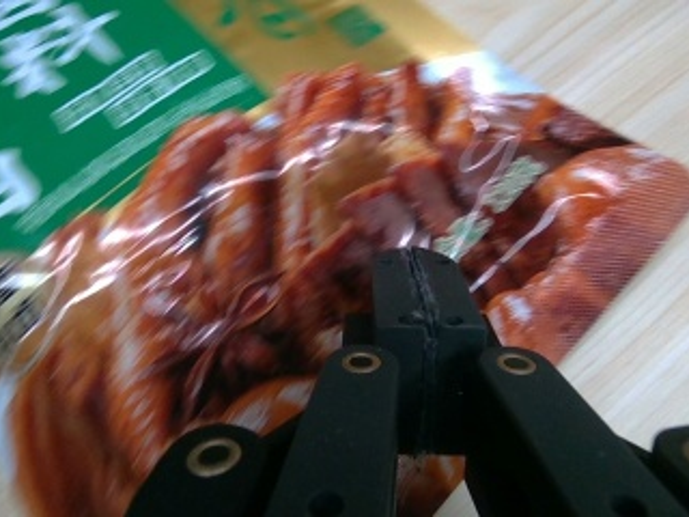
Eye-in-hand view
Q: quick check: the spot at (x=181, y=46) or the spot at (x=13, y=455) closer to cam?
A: The spot at (x=13, y=455) is closer to the camera.
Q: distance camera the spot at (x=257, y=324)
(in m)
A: Somewhere near 0.115 metres.
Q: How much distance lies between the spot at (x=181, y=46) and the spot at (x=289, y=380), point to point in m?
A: They're about 0.100 metres apart.
